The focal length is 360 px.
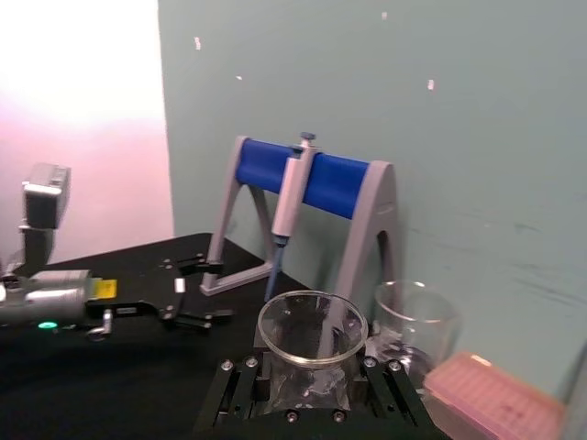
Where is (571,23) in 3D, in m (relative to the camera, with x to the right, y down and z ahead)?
(0.251, -0.176, 0.321)

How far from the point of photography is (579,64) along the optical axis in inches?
12.67

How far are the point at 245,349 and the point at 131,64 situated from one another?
843mm

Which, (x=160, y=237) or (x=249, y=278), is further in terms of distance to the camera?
(x=160, y=237)

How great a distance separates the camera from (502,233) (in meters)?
0.399

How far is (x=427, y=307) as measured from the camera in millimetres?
453

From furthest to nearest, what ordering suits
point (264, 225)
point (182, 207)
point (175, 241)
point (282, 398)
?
point (182, 207)
point (175, 241)
point (264, 225)
point (282, 398)

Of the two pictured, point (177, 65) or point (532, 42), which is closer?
point (532, 42)

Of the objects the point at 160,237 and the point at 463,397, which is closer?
the point at 463,397

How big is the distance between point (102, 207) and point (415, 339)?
0.945 m

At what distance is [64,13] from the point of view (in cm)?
85.4

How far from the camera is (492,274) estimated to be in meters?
0.414

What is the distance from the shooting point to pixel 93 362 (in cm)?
46.1

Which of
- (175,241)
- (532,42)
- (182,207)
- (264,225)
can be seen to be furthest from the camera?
(182,207)

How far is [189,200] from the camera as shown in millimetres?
1040

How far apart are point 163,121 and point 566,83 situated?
97.6cm

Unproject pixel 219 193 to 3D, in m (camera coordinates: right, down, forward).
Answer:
(-0.176, -0.065, 0.894)

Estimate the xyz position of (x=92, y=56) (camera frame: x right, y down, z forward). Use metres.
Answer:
(-0.506, -0.418, 0.911)

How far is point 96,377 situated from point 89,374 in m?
0.012

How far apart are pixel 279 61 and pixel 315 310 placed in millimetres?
561

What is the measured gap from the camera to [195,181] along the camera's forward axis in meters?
0.983

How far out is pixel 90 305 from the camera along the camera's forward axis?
14.47 inches

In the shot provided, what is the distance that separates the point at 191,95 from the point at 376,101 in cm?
58.0
